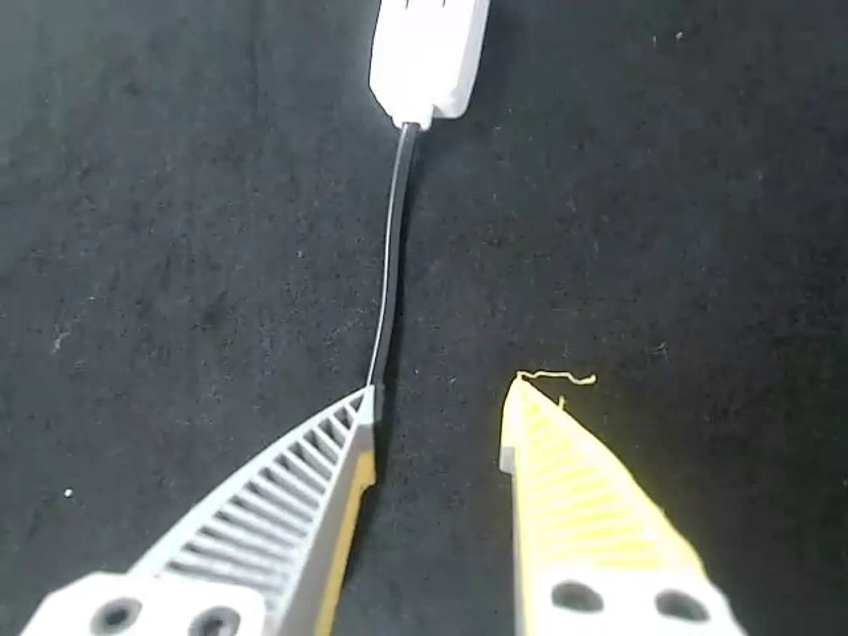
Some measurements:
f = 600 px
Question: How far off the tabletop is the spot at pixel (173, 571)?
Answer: Its height is 3.3 inches.

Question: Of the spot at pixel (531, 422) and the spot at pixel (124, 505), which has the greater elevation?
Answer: It's the spot at pixel (531, 422).

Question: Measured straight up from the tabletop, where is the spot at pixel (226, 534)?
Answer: It's 3.0 inches up.

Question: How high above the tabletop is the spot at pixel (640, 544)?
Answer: Its height is 2.6 inches.

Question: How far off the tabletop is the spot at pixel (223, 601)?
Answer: Its height is 3.5 inches.

